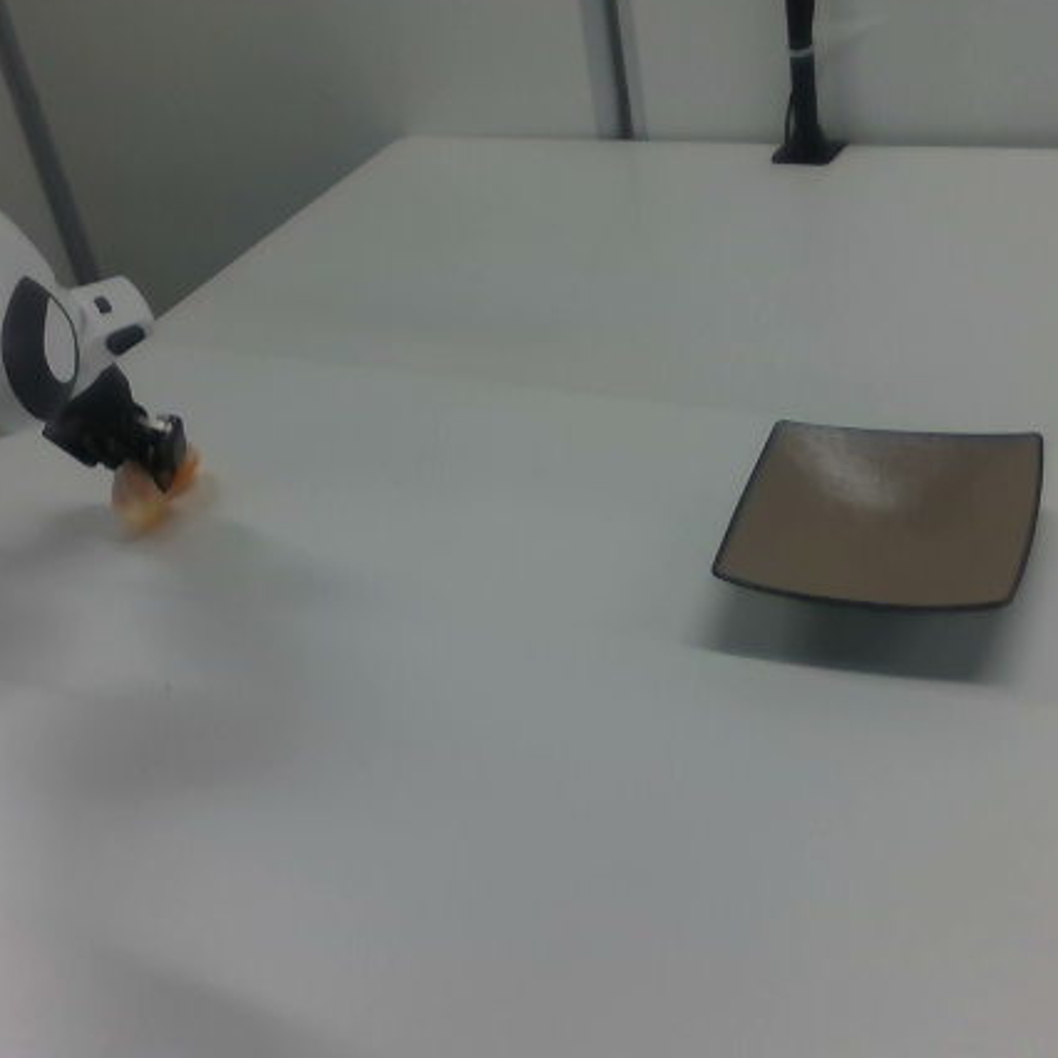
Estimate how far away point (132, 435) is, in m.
1.311
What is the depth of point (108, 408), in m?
1.269
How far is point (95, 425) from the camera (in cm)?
127.1
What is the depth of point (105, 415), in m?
1.270
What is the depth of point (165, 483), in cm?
138.1
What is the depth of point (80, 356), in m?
1.213
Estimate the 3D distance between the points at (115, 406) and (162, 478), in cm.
12.1
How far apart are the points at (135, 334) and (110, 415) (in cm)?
8.2
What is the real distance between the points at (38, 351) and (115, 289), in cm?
17.1
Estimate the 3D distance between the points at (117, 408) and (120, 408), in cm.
0.3
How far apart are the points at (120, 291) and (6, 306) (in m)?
0.158
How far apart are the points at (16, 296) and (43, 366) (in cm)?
6.0
